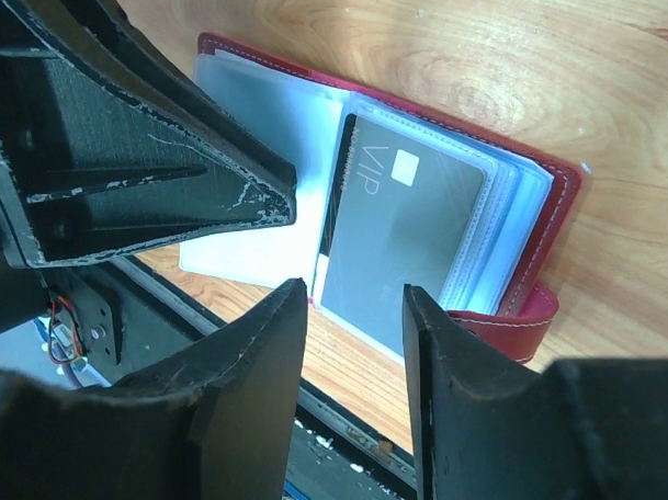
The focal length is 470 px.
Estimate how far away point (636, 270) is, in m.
0.142
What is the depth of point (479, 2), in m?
0.139
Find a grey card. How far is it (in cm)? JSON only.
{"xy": [409, 188], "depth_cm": 16.1}
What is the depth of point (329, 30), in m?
0.169
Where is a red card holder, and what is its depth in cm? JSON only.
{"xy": [513, 330], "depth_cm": 13.7}
